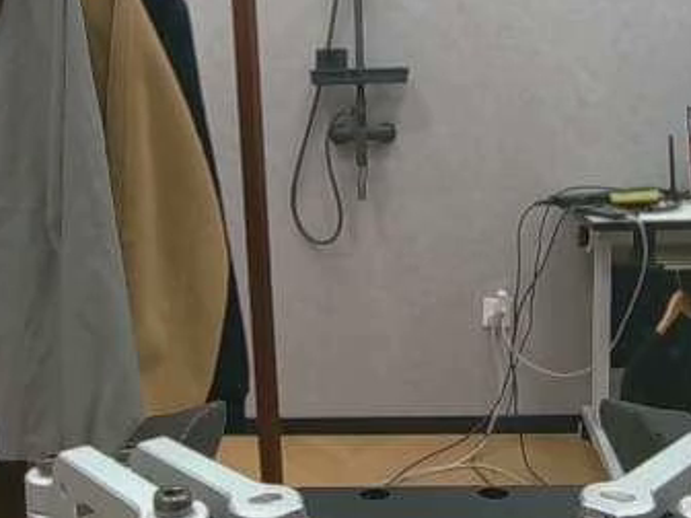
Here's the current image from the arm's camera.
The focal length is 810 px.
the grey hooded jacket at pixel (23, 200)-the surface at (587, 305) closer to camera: The grey hooded jacket at pixel (23, 200)
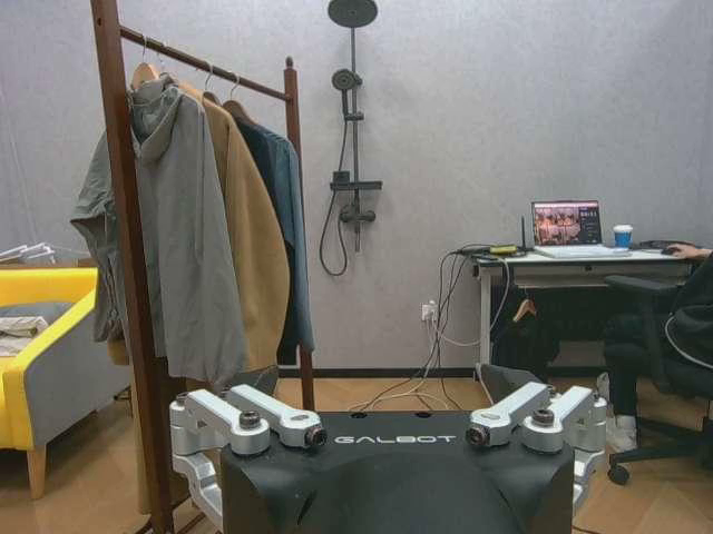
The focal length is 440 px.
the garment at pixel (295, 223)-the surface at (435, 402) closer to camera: The garment at pixel (295, 223)
